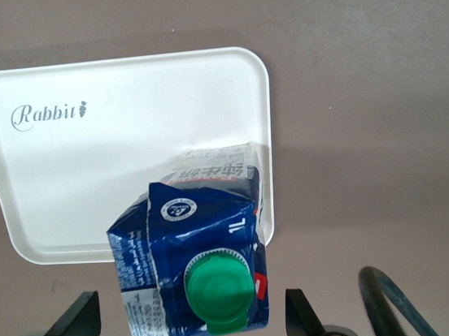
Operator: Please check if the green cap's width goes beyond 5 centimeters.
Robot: no
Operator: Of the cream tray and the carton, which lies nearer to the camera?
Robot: the carton
